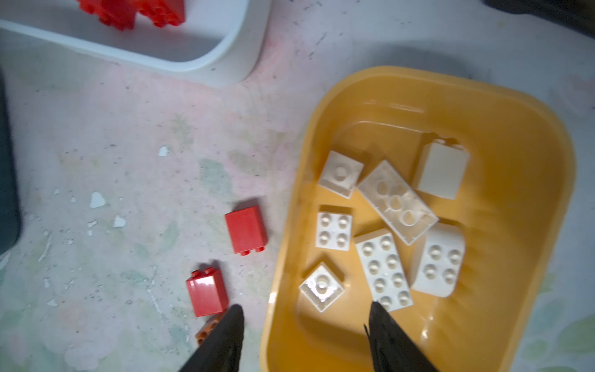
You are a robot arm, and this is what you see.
1. For the red lego at 246,229, is its width over 2 cm?
Yes
2. 2 cm wide hole, the white lego at 385,189 pass or not
No
3. I'd like the real length of the white lego at 385,189, please.
6.5 cm
4. How far is the white lego at 385,189 from where the picture was taken?
17.9 cm
5. Give the 3D distance separating the red lego at 246,229 and the white lego at 385,189.
13.2 cm
